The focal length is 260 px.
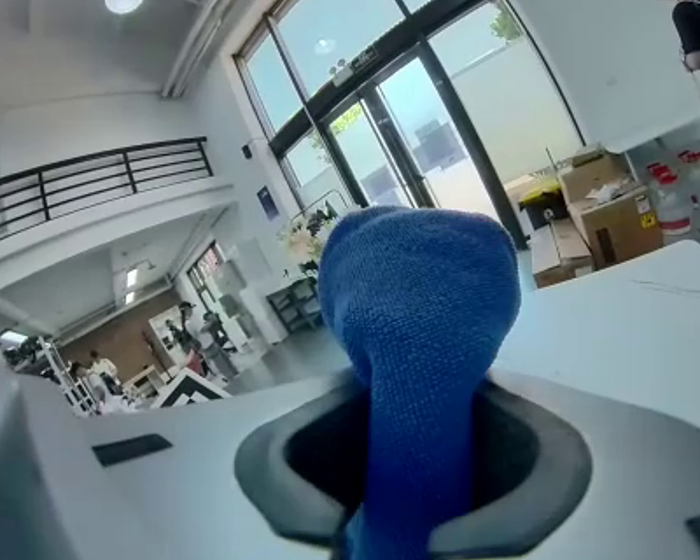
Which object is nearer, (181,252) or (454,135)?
(454,135)

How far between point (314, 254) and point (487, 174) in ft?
7.90

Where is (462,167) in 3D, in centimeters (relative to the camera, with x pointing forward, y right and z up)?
(230.3, 109.9, 112.1)

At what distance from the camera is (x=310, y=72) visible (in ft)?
9.13

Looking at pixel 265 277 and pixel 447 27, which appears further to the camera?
pixel 265 277

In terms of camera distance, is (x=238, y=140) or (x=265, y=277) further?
(x=265, y=277)

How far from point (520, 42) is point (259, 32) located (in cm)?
363.4

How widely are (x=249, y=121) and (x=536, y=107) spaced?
369.3 cm

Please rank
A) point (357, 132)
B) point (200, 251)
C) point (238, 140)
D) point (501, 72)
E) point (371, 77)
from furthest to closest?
point (200, 251) > point (238, 140) > point (357, 132) > point (371, 77) > point (501, 72)

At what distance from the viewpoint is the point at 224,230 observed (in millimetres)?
4840

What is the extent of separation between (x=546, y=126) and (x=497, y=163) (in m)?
0.59

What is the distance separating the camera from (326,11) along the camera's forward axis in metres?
2.28

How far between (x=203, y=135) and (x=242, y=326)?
11.163ft

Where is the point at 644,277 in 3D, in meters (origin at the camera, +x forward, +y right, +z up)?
(0.253, 0.444, -0.019)

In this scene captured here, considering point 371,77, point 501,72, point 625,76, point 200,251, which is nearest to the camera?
point 625,76

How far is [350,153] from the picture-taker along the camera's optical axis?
2.97 m

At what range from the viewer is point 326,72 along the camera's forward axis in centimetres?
266.6

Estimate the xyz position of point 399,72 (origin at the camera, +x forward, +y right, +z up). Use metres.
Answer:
(2.217, 0.422, 2.155)

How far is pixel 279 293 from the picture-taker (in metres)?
4.17

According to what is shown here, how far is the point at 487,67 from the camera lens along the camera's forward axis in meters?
1.72

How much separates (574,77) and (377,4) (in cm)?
223.3

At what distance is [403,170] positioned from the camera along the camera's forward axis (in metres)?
2.68

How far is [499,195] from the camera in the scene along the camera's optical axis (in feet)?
7.14
